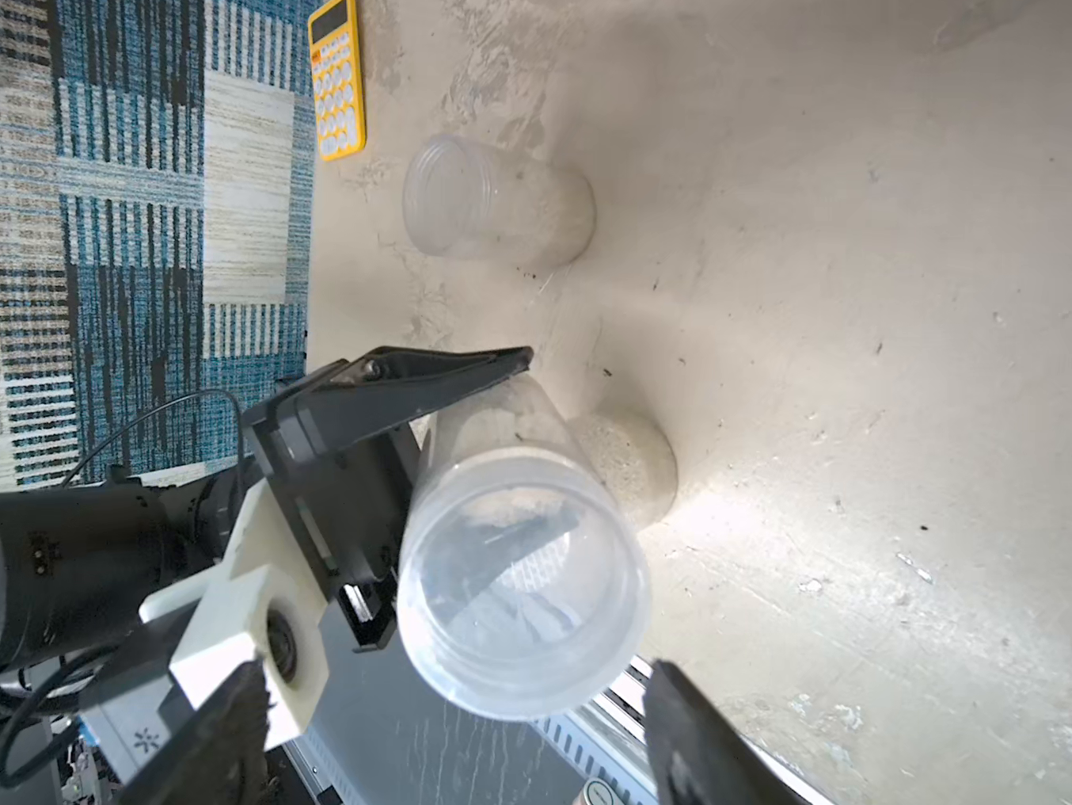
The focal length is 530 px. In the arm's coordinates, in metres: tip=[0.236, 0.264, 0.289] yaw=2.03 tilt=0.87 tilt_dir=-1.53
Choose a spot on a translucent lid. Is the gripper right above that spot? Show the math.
Translucent lid: pixel (522, 581)
Where the gripper would land: (564, 630)
Gap right in the image ≈ -0.009 m
Gap up in the image ≈ 0.009 m
Image right, in the arm's axes = (cos(yaw), sin(yaw)) = (cos(2.03), sin(2.03)) = (-0.443, 0.896)
Image up, in the arm's axes = (-sin(yaw), cos(yaw)) = (-0.896, -0.443)
Move = gap right × image right + gap up × image up = -0.009 × (-0.443, 0.896) + 0.009 × (-0.896, -0.443) = (-0.004, -0.012) m
Goal = tip + move = (0.236, 0.264) + (-0.004, -0.012) = (0.232, 0.252) m
Length of the move = √((-0.004)² + (-0.012)²) = 0.013 m
Lined up (within 0.02 m)? 0.013 < 0.02, so yes
